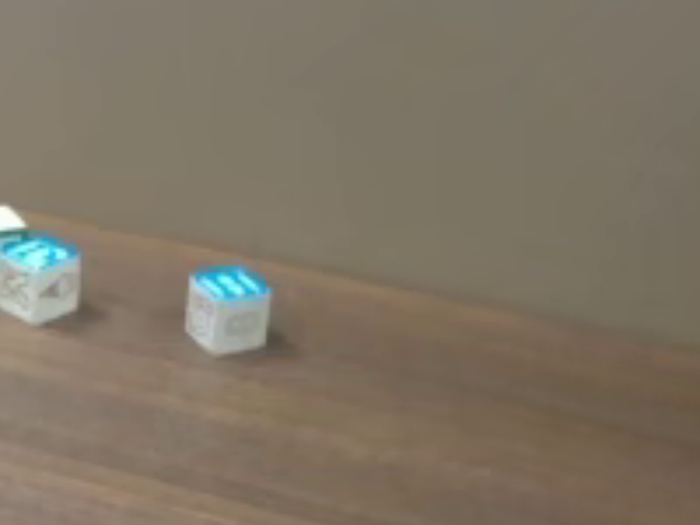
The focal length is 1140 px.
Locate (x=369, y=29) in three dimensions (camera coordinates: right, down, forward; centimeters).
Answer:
(0.9, -12.1, 59.9)

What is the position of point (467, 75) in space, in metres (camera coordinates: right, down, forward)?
(0.059, -0.096, 0.599)

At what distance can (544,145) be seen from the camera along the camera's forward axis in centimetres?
60.6

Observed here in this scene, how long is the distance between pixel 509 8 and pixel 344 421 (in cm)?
22.7

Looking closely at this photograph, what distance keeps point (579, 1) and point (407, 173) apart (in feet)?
0.41

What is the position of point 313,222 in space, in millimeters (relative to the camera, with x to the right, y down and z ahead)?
(-22, -22, 647)

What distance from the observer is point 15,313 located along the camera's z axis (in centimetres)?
54.9

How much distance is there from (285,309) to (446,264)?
0.332 ft

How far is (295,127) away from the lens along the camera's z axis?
62.8 cm

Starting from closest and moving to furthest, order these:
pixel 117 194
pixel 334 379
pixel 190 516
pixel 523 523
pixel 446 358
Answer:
pixel 190 516
pixel 523 523
pixel 334 379
pixel 446 358
pixel 117 194

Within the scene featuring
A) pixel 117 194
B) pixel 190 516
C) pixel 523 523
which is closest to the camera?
pixel 190 516

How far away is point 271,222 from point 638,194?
0.658 feet

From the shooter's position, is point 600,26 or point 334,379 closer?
point 334,379

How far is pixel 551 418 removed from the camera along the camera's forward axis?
53.6 centimetres

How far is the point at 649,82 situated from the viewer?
58.4 cm

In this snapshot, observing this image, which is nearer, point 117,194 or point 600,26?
point 600,26

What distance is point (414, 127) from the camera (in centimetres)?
61.5

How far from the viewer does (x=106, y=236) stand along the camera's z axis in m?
0.65

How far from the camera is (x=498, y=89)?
0.60m

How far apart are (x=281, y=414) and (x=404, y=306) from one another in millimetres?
141

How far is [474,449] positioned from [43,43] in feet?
1.10

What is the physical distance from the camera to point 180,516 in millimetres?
423

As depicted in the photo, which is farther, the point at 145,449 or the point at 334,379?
the point at 334,379
